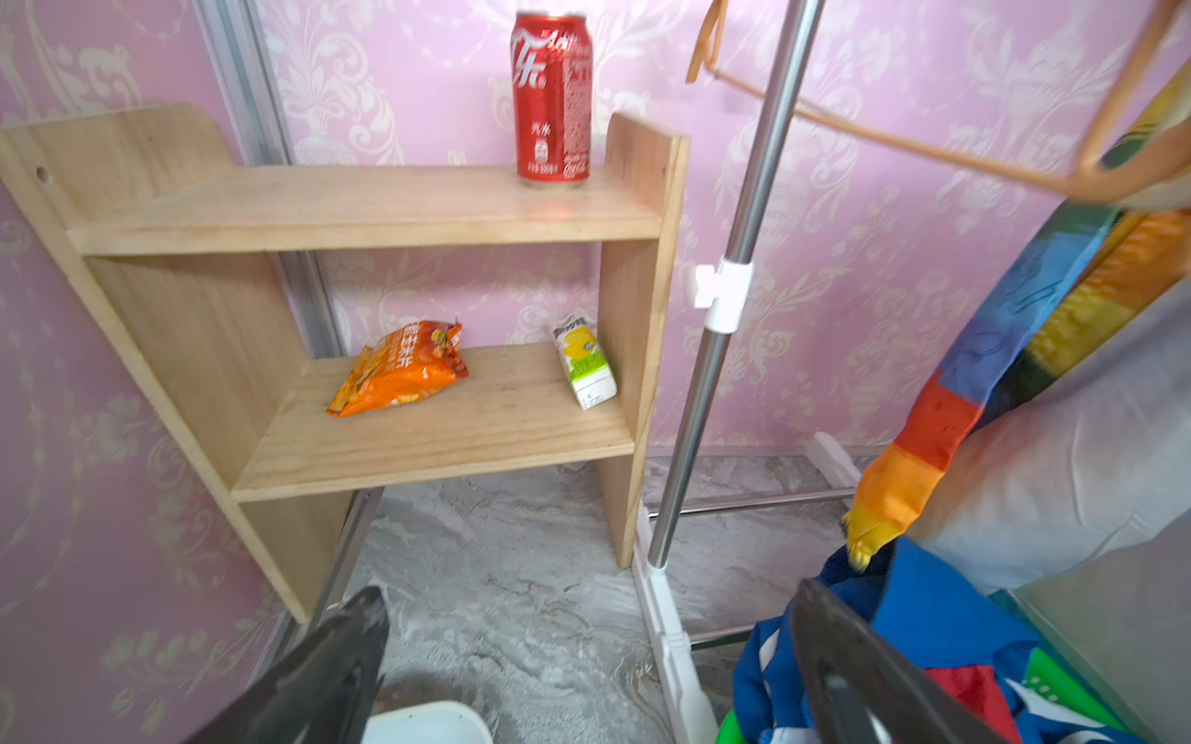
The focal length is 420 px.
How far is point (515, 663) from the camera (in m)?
0.458
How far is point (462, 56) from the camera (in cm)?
44.1
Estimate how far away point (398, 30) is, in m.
0.426
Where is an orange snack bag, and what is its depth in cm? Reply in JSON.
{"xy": [411, 365], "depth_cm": 43.7}
